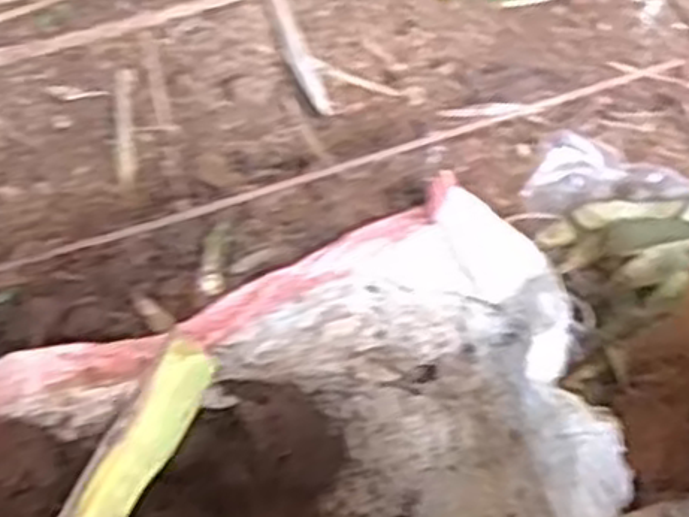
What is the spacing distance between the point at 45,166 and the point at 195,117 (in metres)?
0.151

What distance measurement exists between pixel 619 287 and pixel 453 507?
25.1cm

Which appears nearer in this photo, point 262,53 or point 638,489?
point 638,489

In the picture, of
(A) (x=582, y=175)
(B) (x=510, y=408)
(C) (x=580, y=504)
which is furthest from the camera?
(A) (x=582, y=175)

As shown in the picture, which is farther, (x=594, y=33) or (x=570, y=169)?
(x=594, y=33)

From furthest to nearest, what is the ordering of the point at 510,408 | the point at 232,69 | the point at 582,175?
the point at 232,69
the point at 582,175
the point at 510,408

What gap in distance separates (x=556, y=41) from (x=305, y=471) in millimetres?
543

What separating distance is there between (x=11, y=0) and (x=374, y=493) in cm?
70.3

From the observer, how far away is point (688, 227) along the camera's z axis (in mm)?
935

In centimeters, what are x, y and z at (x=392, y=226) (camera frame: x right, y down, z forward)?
(4.4, -2.9, 93.9)

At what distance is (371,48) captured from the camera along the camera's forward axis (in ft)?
3.656

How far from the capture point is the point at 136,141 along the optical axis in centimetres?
104.5

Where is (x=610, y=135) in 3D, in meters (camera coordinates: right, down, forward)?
(0.261, -0.121, 1.008)

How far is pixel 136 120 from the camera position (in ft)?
3.465

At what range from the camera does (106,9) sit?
1158 mm

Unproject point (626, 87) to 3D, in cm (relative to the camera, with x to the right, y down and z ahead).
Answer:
(28.9, -17.5, 105.2)

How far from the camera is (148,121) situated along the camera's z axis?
1.051m

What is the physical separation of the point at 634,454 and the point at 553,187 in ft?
1.022

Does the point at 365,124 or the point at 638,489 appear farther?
the point at 365,124

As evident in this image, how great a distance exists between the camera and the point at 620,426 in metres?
0.765

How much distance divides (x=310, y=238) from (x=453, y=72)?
0.266 m

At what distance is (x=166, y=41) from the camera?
1.126 m

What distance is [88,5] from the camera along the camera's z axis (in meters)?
1.158
